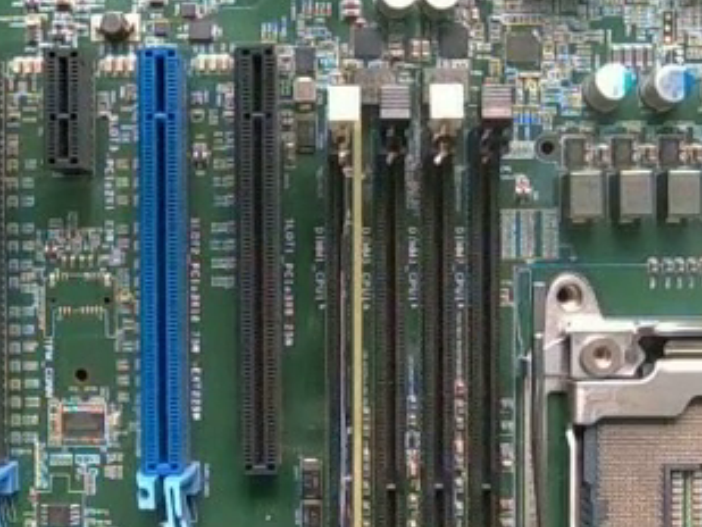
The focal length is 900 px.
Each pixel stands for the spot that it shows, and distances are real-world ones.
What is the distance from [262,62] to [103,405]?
0.272ft

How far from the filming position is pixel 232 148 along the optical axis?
0.197 meters

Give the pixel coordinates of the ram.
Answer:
(355, 362)

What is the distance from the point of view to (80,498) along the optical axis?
0.195m

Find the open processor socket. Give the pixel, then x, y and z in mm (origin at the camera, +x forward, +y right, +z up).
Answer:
(696, 507), at (198, 75, -53)

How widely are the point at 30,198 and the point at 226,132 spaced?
0.046 m

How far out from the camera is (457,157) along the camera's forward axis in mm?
196

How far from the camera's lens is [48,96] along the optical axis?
189mm

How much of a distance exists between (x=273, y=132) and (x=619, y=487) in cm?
10.7

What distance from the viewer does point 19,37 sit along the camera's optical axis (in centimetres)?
19.6

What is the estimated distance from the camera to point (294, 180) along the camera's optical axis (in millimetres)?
198

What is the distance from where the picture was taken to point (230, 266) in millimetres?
198

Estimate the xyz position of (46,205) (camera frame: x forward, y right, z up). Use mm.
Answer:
(196, -68, 13)

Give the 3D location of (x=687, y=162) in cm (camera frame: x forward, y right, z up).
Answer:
(20.1, 7.3, 2.2)

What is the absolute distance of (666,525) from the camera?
0.648 feet

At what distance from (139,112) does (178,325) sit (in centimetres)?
4.6
